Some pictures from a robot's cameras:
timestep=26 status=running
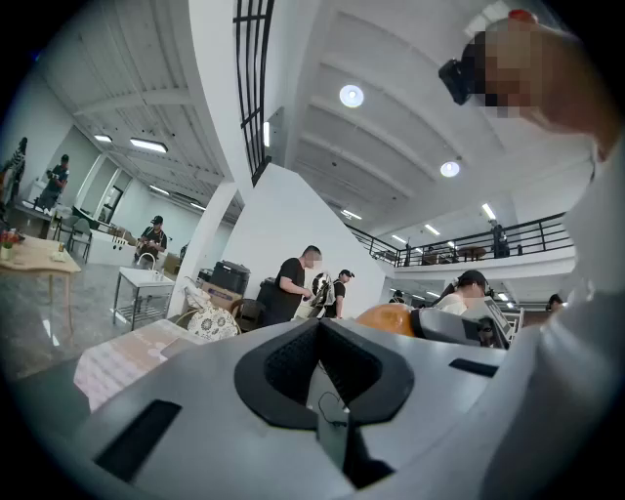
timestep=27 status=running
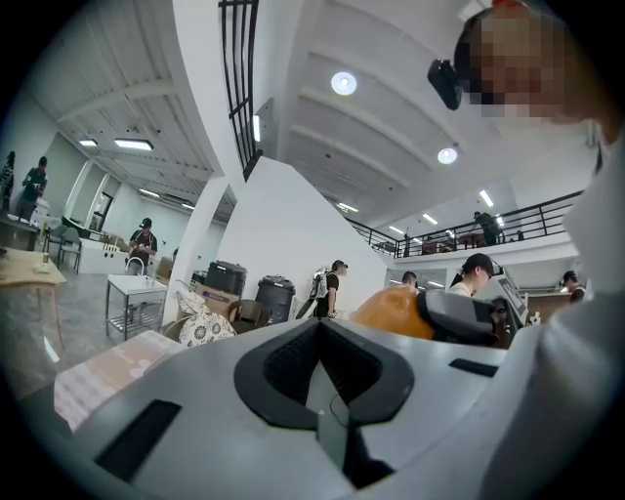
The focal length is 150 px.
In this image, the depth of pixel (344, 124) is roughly 13 feet.
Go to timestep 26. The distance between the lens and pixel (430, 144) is 11 feet.
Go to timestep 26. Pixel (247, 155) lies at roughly 8 feet from the camera.
